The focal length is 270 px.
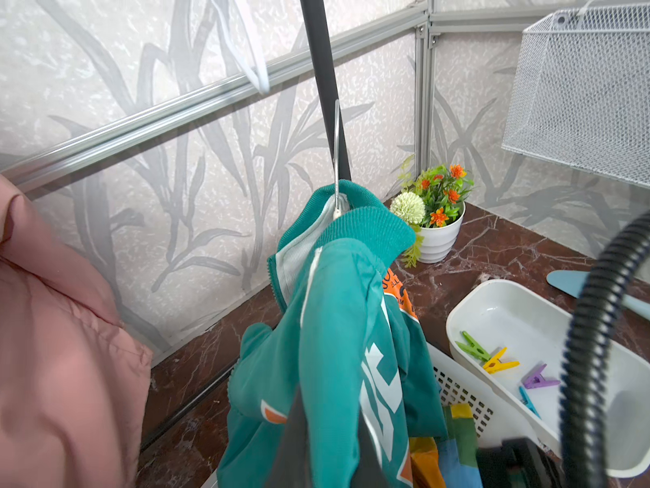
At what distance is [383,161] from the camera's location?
0.76 meters

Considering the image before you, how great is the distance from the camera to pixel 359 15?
53.5 cm

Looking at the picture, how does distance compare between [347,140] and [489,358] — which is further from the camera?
[347,140]

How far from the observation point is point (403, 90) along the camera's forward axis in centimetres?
68.1

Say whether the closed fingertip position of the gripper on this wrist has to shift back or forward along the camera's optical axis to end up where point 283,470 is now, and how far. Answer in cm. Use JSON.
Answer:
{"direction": "back", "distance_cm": 3.5}

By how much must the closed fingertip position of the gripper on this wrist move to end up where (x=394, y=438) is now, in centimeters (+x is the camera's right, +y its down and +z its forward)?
(4.7, 8.2, 10.2)

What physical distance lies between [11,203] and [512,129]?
698mm

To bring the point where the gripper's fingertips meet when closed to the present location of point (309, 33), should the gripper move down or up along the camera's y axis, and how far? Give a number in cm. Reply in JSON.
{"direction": "up", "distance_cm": 24.4}

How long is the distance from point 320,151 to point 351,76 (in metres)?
0.16

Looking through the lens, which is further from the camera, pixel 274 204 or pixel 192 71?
pixel 274 204

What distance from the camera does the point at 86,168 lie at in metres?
0.41

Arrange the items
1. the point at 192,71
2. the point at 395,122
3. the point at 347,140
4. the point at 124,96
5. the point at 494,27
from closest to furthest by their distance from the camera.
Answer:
the point at 124,96
the point at 192,71
the point at 494,27
the point at 347,140
the point at 395,122

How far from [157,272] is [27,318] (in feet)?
0.76

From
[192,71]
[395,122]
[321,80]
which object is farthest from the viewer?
[395,122]

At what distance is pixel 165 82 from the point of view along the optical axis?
0.42 m

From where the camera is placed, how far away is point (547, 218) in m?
0.61

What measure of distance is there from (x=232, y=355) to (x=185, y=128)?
1.316ft

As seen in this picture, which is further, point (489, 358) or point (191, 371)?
point (191, 371)

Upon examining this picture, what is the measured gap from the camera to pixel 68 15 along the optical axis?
340mm

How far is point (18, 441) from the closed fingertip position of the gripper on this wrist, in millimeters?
375

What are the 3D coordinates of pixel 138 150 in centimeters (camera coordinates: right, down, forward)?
(-29.1, -13.8, 44.0)

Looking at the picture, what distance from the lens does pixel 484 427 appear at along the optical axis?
1.094 feet

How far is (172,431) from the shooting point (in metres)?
0.48

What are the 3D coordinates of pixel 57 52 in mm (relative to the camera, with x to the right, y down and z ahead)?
(-329, -221, 349)

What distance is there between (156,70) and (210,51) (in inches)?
3.31

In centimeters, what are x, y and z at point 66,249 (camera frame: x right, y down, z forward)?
(-29.7, 0.6, 32.7)

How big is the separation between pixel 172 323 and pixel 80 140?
0.37 meters
